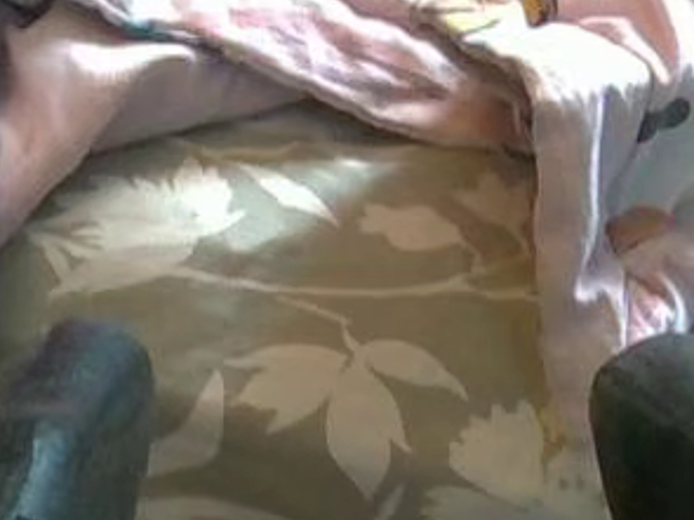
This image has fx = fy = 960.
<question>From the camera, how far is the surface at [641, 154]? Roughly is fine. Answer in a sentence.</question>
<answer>It's 335 mm away.</answer>
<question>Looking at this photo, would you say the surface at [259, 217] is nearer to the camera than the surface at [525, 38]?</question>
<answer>no</answer>
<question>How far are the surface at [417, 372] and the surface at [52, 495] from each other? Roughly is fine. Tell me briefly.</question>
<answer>Approximately 306 mm.</answer>
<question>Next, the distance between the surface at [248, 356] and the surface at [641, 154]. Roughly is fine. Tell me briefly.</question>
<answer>Roughly 168 mm in a straight line.</answer>
